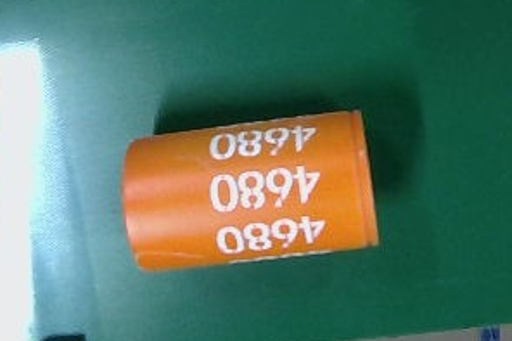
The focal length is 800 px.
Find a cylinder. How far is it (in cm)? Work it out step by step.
Pixel: (277, 187)
Edge pixels: (123, 207), (370, 177)
Size in pixels = √((370 - 123)² + (207 - 177)²) = 249 px
True size ≈ 8.0 cm
Distance from the camera = focal length · true size / size in pixels = 800 · 8.0 / 249 = 25.7 cm
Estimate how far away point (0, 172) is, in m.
0.297
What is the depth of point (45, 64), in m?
0.288
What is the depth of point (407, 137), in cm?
28.6
